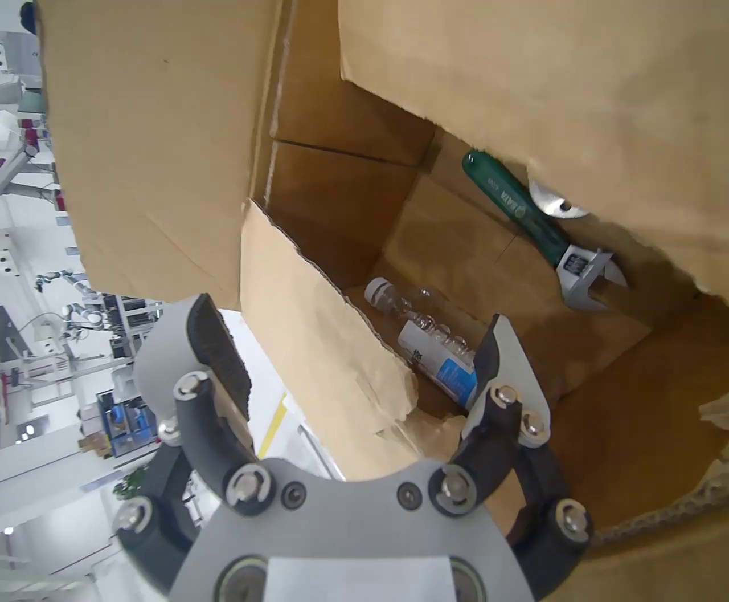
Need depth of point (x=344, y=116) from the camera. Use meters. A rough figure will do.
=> Approx. 0.19 meters
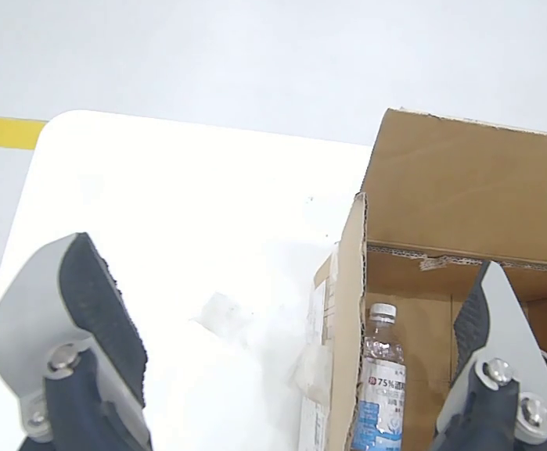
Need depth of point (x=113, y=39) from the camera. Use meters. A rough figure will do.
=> Approx. 1.29 meters
